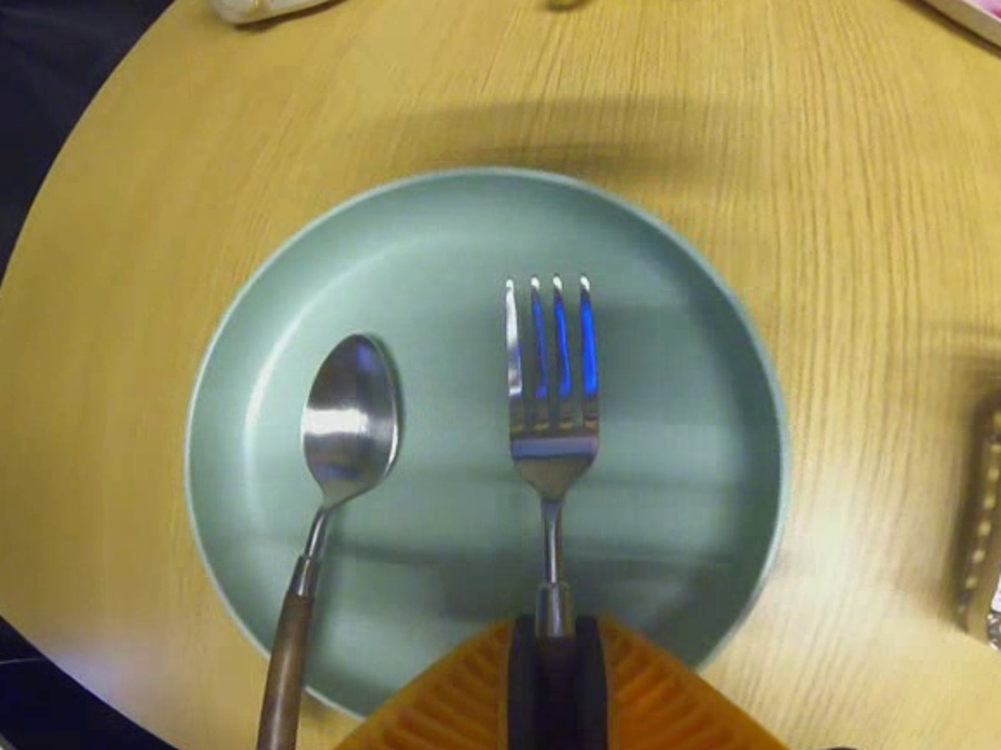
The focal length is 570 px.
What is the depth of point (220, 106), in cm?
24.6
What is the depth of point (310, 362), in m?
0.193
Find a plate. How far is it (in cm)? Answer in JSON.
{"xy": [391, 268], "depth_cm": 19.1}
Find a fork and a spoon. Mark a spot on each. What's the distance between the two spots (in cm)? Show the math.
Fork: pixel (554, 398), depth ~ 16.9 cm
Spoon: pixel (353, 412), depth ~ 18.5 cm
Offset in the image plane ~ 6.9 cm
Depth offset = 18.5 - 16.9 = 1.6 cm
Straight-line distance = sqrt(offset in the image plane**2 + depth offset**2) = sqrt(6.9**2 + 1.6**2) = 7.1 cm
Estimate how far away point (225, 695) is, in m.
0.191
